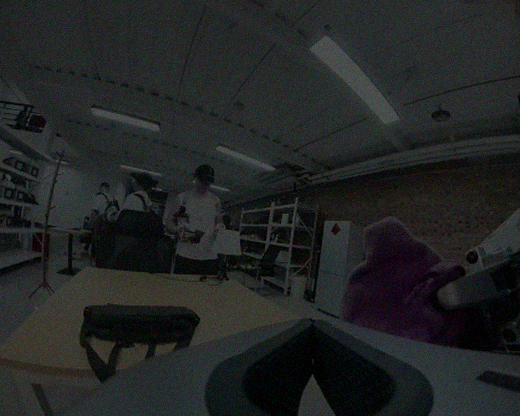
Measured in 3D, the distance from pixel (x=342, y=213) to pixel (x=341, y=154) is 3.8 ft.
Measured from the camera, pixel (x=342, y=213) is 11.2 ft away.
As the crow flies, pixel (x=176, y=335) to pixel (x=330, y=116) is 9.3 ft.
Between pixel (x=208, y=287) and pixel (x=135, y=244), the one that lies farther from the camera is pixel (x=135, y=244).
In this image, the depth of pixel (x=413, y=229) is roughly 7.0 ft.
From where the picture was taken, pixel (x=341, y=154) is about 11.1 ft away.
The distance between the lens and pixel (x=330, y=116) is 7.9 ft.
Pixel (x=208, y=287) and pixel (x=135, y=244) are 2.0 ft apart.
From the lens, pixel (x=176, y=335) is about 1.6 ft away.
